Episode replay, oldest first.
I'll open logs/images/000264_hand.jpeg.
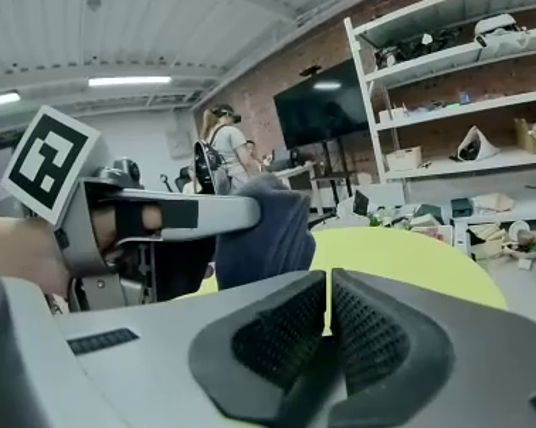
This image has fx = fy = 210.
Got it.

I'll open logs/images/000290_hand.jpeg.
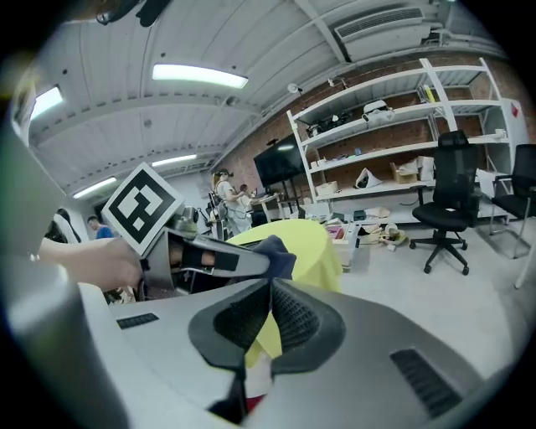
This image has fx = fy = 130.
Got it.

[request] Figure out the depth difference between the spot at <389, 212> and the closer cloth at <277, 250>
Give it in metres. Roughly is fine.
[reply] 1.2 m.
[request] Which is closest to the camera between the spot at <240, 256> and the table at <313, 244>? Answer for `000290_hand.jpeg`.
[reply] The spot at <240, 256>.
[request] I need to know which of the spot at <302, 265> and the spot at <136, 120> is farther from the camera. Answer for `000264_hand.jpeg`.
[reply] The spot at <136, 120>.
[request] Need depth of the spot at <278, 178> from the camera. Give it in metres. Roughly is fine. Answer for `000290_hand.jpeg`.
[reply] 2.6 m.
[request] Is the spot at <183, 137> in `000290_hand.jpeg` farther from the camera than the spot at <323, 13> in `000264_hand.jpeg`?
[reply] Yep.
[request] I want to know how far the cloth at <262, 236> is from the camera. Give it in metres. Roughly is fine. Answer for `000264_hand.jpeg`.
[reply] 0.2 m.
